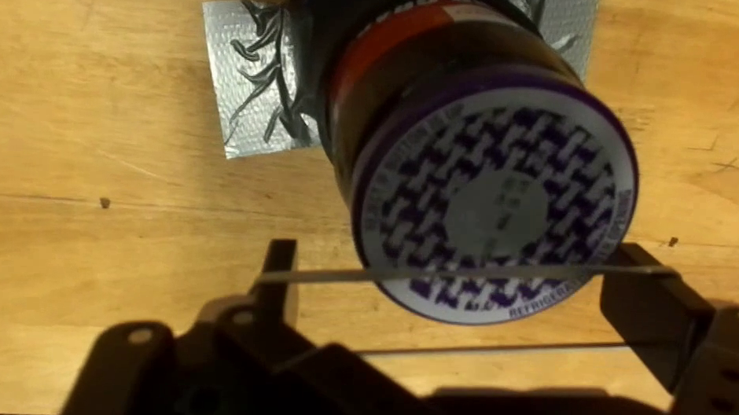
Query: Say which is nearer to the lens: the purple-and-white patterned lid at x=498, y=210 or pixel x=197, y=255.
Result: the purple-and-white patterned lid at x=498, y=210
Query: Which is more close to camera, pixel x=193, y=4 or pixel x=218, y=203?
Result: pixel x=193, y=4
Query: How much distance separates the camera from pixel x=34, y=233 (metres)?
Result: 0.274 m
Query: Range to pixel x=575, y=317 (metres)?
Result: 0.338 m
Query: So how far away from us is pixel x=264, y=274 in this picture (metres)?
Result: 0.136 m
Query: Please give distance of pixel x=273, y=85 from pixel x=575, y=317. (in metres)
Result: 0.217 m
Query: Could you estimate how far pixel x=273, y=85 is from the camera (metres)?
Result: 0.247 m
